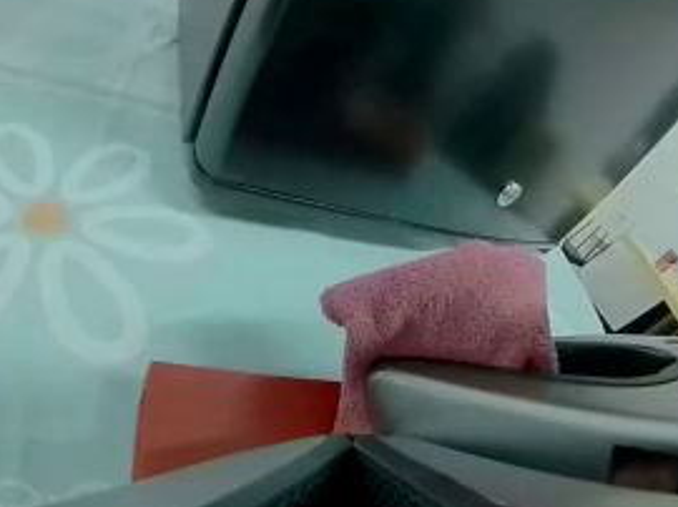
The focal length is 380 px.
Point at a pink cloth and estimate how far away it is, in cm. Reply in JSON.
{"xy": [473, 304], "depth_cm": 9.9}
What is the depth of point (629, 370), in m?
0.101
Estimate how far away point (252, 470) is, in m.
0.083
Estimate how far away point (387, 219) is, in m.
0.244
